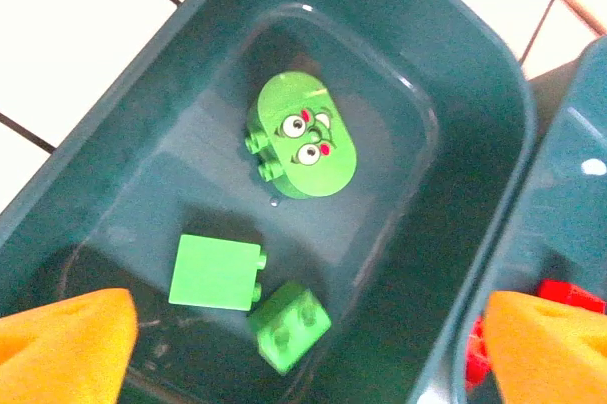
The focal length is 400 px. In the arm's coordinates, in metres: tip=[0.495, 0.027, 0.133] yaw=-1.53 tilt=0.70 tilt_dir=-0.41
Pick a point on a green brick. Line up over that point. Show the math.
Green brick: pixel (215, 269)
Where the gripper would land: (233, 268)
Offset right in the image ~ -0.009 m
Offset up in the image ~ 0.000 m
Image right, in the arm's axes = (cos(yaw), sin(yaw)) = (cos(-1.53), sin(-1.53)) = (0.041, -0.999)
Image up, in the arm's axes = (-sin(yaw), cos(yaw)) = (0.999, 0.041)
Move = offset right * image right + offset up * image up = -0.009 * (0.041, -0.999) + 0.000 * (0.999, 0.041) = (0.000, 0.009) m
Target = tip + move = (0.495, 0.027) + (0.000, 0.009) = (0.495, 0.036) m
Length of the move = sqrt(0.000**2 + 0.009**2) = 0.009 m
Lined up already (within 0.02 m)? 0.009 < 0.02, so yes
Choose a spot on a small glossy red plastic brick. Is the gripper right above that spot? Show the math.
Small glossy red plastic brick: pixel (559, 291)
Where the gripper would land: (233, 268)
Offset right in the image ~ 0.206 m
Offset up in the image ~ -0.021 m
Image right, in the arm's axes = (cos(yaw), sin(yaw)) = (cos(-1.53), sin(-1.53)) = (0.041, -0.999)
Image up, in the arm's axes = (-sin(yaw), cos(yaw)) = (0.999, 0.041)
Move = offset right * image right + offset up * image up = 0.206 * (0.041, -0.999) + (-0.021) * (0.999, 0.041) = (-0.013, -0.207) m
Target = tip + move = (0.495, 0.027) + (-0.013, -0.207) = (0.482, -0.180) m
Length of the move = sqrt((-0.013)**2 + (-0.207)**2) = 0.207 m
Lined up (within 0.02 m)? 0.207 >= 0.02, so no
